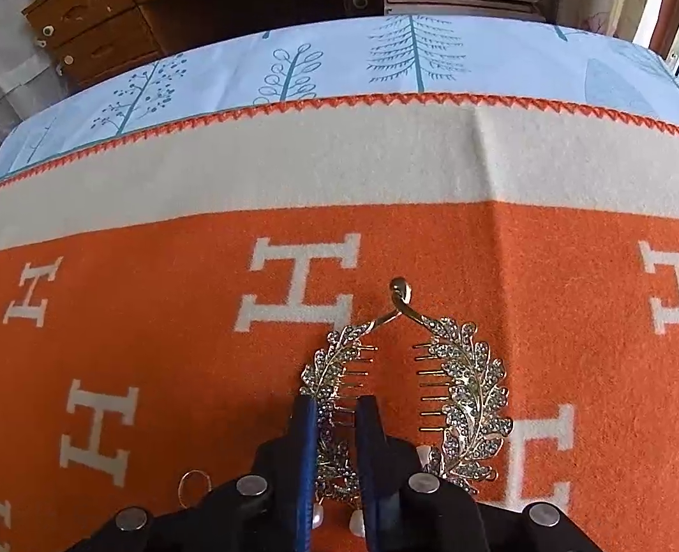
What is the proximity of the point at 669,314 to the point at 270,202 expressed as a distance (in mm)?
188

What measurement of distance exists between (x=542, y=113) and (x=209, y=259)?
0.188 meters

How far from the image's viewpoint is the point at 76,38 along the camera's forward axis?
0.755 metres

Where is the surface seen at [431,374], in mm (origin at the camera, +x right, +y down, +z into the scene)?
(32, 34, 131)

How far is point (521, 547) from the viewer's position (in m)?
0.058

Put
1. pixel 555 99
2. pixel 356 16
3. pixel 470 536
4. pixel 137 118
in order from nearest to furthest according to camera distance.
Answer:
pixel 470 536
pixel 555 99
pixel 137 118
pixel 356 16

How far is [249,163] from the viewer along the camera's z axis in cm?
19.3

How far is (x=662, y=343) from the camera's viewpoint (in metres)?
0.119

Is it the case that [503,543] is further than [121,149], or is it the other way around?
[121,149]

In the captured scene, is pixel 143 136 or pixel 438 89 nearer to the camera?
pixel 438 89

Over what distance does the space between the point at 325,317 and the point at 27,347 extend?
17.7 centimetres

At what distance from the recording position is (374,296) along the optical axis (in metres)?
0.149

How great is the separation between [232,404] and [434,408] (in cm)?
7.5

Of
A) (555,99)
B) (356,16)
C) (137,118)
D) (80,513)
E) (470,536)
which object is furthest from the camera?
(356,16)

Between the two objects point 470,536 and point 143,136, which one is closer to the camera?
point 470,536

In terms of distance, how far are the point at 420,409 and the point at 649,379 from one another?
0.316 feet

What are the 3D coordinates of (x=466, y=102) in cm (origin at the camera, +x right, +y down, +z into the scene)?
(6.8, -9.5, 18.9)

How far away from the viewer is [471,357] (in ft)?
0.430

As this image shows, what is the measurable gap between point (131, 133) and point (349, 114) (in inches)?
5.99

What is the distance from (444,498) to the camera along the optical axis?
0.225ft

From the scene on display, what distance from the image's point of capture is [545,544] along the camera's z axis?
0.053 m

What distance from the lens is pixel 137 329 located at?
0.160 m

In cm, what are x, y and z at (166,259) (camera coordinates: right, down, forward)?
(-8.3, -0.9, 17.4)
